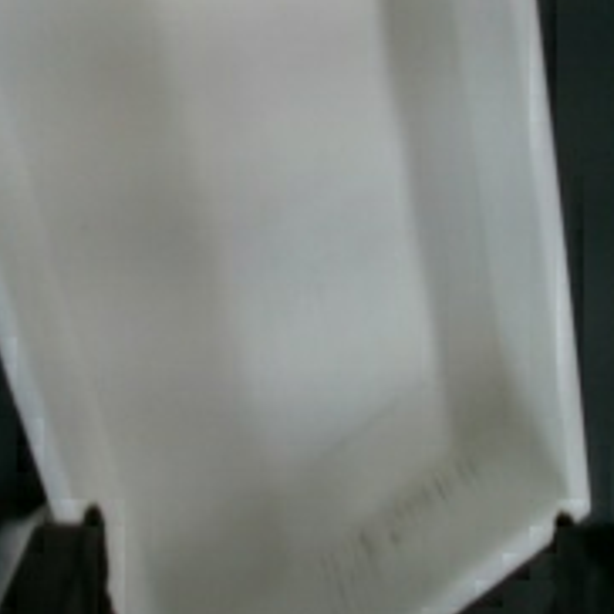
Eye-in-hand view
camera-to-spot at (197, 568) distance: 234mm
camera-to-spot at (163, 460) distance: 223mm
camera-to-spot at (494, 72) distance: 225mm
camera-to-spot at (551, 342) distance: 255mm
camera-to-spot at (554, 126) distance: 236mm
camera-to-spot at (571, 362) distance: 260mm
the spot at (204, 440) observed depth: 225mm
